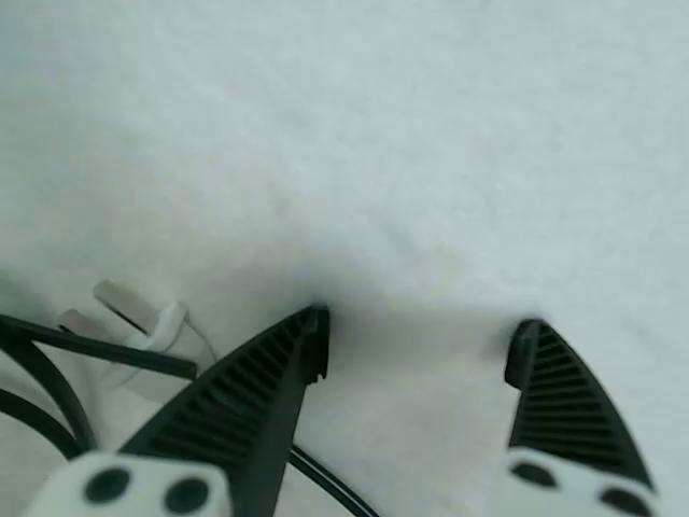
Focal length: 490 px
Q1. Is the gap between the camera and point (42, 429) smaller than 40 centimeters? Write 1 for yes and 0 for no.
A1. 1

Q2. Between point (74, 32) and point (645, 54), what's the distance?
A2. About 14 centimeters, straight-line.

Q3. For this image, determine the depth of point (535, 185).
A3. Approximately 13 centimeters.

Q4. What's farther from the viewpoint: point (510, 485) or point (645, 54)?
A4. My answer is point (645, 54).

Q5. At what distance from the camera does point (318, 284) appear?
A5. Estimated at 15 centimeters.

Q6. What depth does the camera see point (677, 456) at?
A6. Depth: 17 centimeters.

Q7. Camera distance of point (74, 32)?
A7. It's 12 centimeters away.

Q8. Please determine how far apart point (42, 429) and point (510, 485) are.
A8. Close to 16 centimeters.

